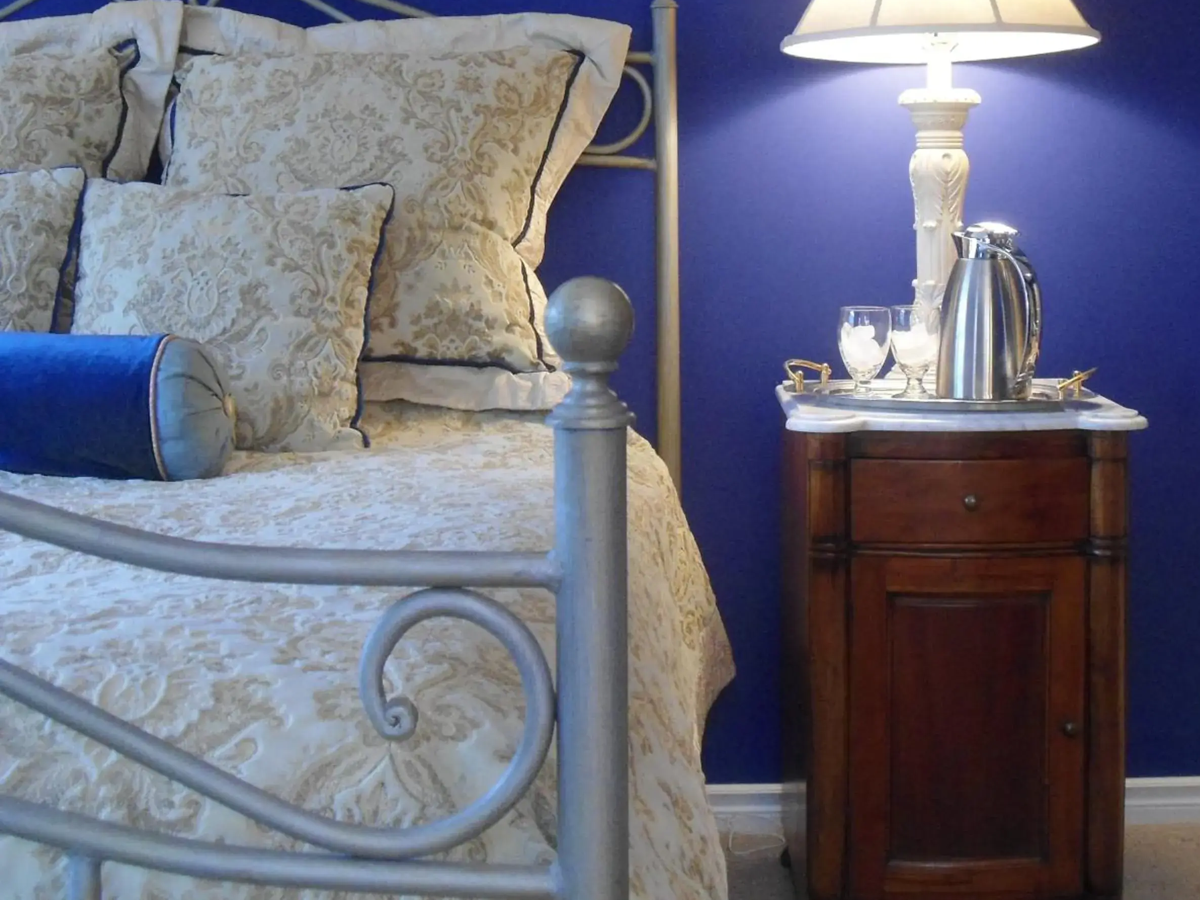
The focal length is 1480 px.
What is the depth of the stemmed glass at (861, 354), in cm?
208.4
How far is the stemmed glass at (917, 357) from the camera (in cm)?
209.4
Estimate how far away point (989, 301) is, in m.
1.976
